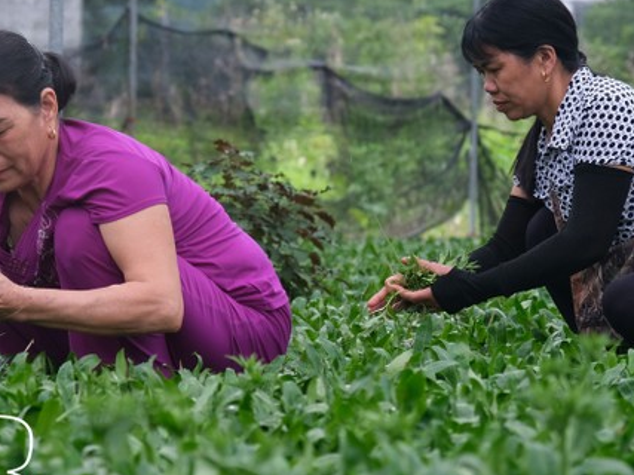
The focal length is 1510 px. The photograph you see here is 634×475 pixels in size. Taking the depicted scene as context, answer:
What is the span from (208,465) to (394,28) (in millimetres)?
16410

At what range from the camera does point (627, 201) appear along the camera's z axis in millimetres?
4424

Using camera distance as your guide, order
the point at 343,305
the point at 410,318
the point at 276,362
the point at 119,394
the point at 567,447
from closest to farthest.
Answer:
the point at 567,447
the point at 119,394
the point at 276,362
the point at 410,318
the point at 343,305

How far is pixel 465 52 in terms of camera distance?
4387mm

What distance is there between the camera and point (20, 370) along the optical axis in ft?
11.5

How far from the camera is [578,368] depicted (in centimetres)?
356

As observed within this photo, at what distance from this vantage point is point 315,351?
160 inches

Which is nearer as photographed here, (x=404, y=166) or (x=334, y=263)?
(x=334, y=263)

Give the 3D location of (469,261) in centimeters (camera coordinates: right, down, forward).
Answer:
(48, 8, 479)

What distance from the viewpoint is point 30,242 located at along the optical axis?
12.9ft

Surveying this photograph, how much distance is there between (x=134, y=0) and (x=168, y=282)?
8316mm

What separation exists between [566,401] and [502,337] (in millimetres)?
2680

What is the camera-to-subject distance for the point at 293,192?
6.77 meters

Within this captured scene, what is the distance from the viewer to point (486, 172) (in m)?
13.8

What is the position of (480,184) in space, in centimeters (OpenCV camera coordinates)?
(147, -48, 1376)

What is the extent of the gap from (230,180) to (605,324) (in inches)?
99.1

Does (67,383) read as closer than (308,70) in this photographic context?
Yes

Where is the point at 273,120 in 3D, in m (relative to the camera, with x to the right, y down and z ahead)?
(-0.36, -0.96, 12.49)

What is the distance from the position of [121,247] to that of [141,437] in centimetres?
105

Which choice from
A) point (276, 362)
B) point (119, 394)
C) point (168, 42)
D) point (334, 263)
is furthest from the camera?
point (168, 42)

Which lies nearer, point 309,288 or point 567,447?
point 567,447

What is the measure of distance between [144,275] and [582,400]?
1.62m

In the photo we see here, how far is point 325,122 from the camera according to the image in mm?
12955
